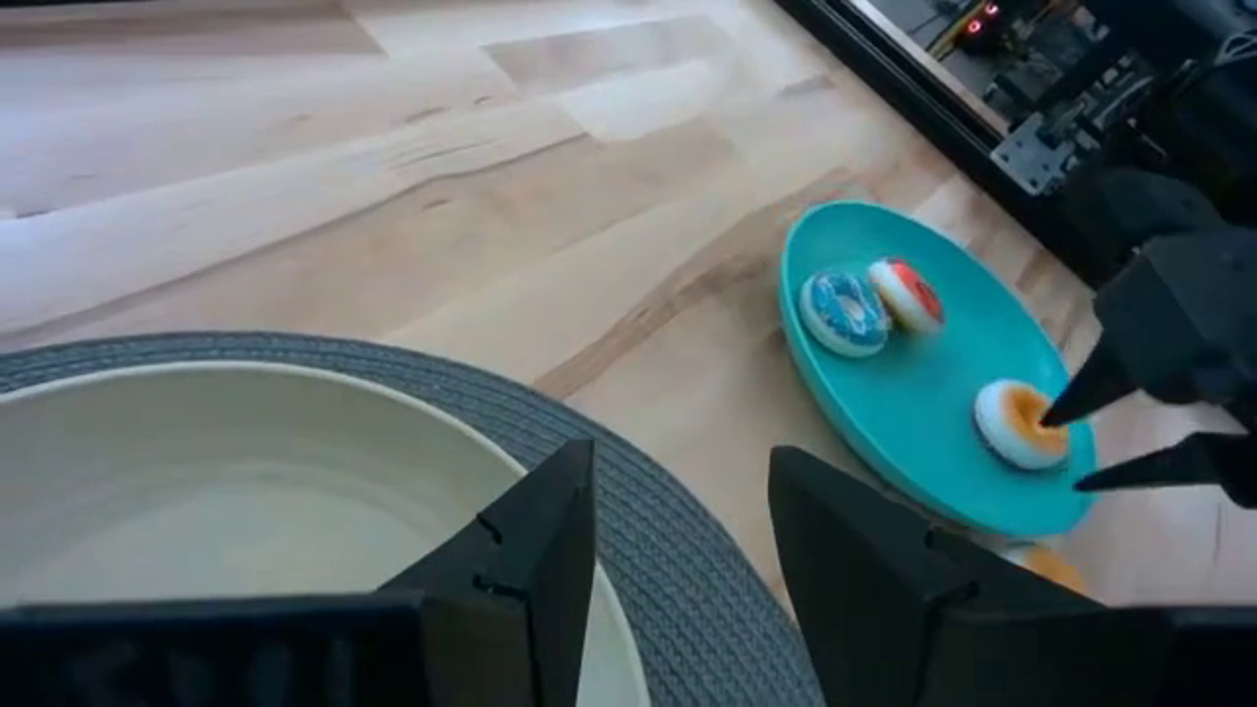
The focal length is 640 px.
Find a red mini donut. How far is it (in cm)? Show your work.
Position in the image: (908, 295)
Edge pixels: (885, 260), (934, 333)
Size in pixels = sqrt((934 - 885)**2 + (333 - 260)**2) = 88 px
Real size ~ 4.8 cm
Distance = focal length * real size / size in pixels = 640 * 4.8 / 88 = 34.9 cm
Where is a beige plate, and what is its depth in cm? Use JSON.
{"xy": [218, 513], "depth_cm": 17.0}
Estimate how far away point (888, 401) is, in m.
0.332
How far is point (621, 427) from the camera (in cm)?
26.4
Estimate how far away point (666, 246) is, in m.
0.347
